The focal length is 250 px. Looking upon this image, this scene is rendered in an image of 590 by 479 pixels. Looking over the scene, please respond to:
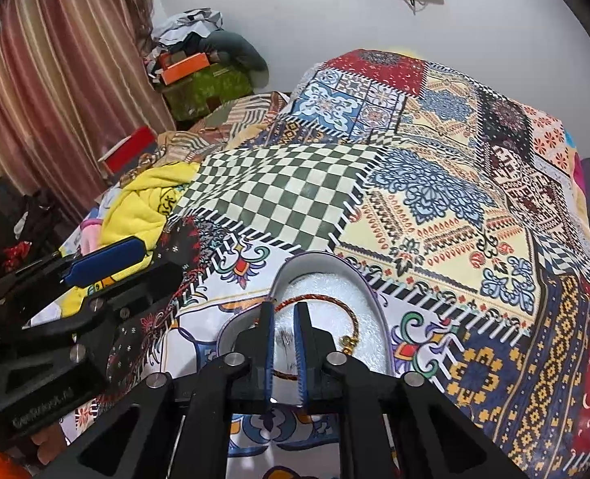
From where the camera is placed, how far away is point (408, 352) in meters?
0.141

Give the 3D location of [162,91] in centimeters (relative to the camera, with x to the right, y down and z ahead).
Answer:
(-83.6, -97.7, 124.8)

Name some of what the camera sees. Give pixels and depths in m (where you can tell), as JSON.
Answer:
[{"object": "striped curtain", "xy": [44, 102]}, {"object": "heart-shaped box", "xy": [287, 271], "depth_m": 0.158}]

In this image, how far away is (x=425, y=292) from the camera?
14.8 cm

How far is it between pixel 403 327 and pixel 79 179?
1.759m

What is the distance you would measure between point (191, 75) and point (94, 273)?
1458mm

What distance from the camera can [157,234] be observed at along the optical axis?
0.375 meters

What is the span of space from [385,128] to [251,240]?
0.367 m

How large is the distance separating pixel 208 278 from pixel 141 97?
68.08 inches

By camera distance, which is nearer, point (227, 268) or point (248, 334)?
point (248, 334)

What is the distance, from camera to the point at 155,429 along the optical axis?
43 millimetres

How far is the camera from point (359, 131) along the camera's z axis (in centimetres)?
43.2

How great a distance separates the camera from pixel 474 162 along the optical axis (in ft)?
1.122

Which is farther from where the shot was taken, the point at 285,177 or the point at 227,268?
the point at 285,177

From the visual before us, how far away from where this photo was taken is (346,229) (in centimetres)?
19.6

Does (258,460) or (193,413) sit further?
(258,460)

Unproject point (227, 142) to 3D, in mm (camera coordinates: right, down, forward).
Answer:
(-232, -338, 805)

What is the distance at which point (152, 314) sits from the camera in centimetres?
20.1
